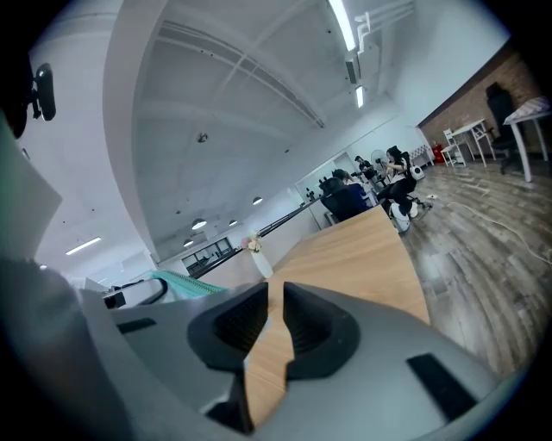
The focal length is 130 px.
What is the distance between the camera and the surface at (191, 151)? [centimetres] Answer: About 271.8 cm
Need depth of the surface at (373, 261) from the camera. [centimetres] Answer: About 38.5 cm
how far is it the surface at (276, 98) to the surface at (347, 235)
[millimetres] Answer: About 3499 mm
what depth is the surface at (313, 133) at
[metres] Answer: About 4.700 m
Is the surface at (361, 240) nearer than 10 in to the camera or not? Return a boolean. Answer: False
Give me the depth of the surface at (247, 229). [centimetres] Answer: About 563.4 cm
